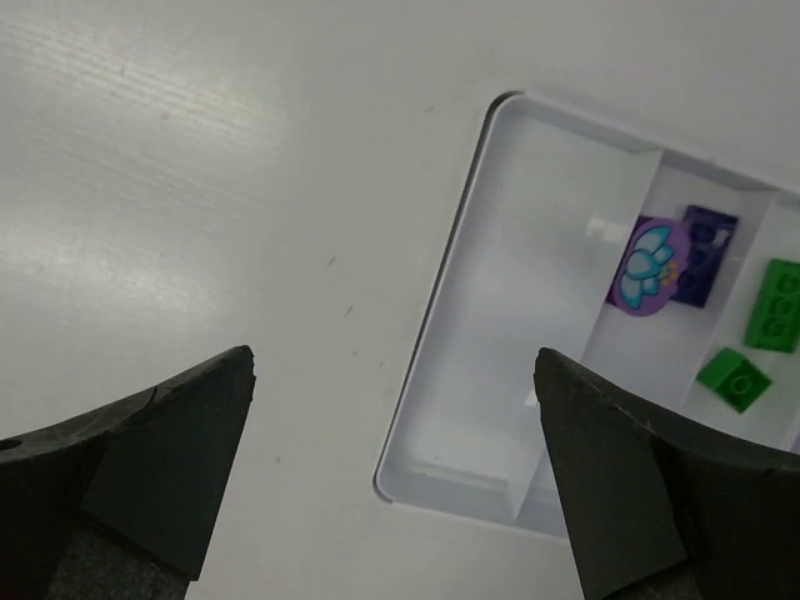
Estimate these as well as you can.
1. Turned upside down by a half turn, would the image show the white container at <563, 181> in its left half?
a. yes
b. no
a
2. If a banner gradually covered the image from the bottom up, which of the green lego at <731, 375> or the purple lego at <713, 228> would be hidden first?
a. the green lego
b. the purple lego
a
